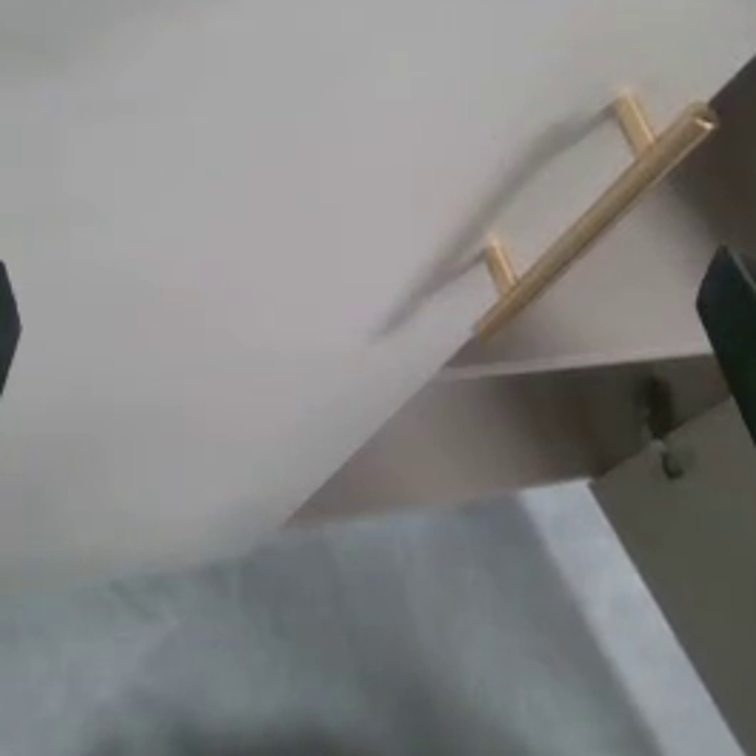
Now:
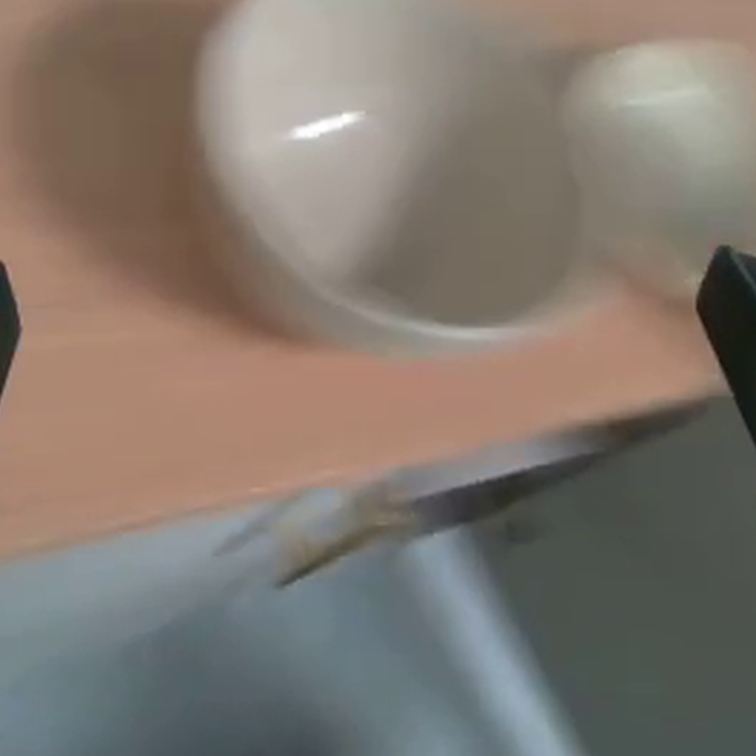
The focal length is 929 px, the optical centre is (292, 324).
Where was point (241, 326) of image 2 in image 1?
out of view
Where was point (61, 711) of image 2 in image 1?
[140, 647]
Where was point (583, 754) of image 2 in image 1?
[742, 741]
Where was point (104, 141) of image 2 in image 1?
out of view
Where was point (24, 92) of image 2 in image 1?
out of view
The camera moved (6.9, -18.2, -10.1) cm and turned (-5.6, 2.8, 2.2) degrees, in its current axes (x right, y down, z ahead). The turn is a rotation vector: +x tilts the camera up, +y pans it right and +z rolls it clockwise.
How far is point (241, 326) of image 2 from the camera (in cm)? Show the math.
Same point in image 1: out of view, so can't triangulate
Estimated depth ≈ 27.6 cm
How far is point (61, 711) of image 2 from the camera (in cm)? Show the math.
Same point in image 1: (140, 647)
Lens distortion: small
With the camera's turn undone = (140, 647) rotated by (5.6, -2.8, -2.2) degrees = (109, 557)
Parallax in y = 557 - 711 = -154 px
Pixels from centre = 557 - 324 = 233 px
Depth = (focal length · move down - pixels from centre · move ahead) / parallax = (929 · (-18.2) - 233 · (-10.1)) / (-154) = (-16907.8 - (-2353.3)) / (-154) = -14554.5 / (-154) = 94.5 cm
